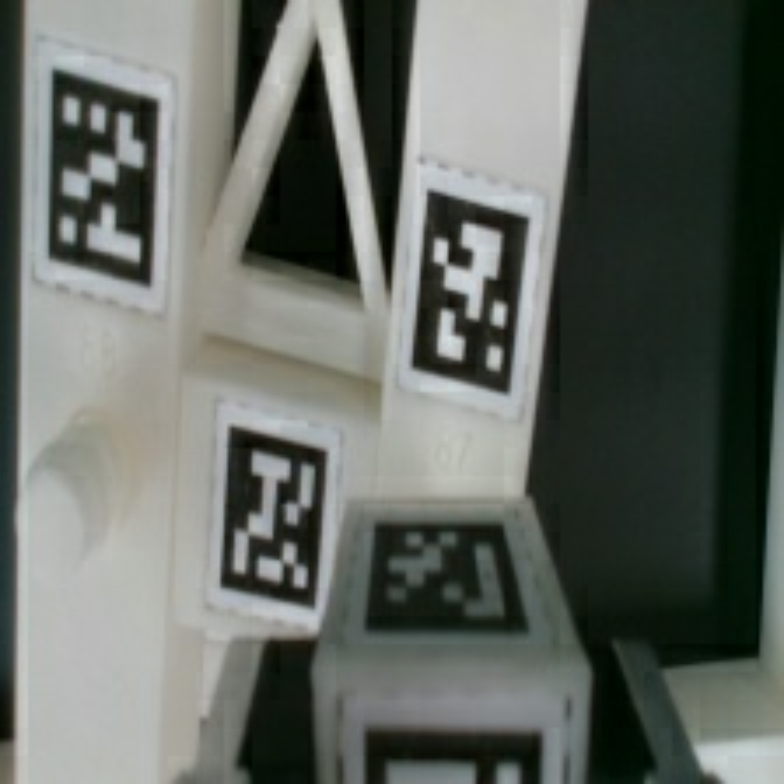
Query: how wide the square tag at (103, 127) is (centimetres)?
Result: 2.3cm.
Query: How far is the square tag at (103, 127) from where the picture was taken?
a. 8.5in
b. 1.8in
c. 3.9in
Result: c.
